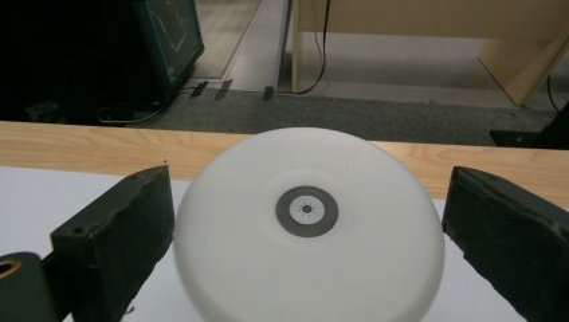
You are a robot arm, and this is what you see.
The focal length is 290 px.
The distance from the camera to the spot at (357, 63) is 182.6 cm.
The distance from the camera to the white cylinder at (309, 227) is 8.7 cm.
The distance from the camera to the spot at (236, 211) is 9.1 cm.
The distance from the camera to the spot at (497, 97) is 155.7 cm.
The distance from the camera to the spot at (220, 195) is 9.5 cm.
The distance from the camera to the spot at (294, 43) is 143.1 cm.
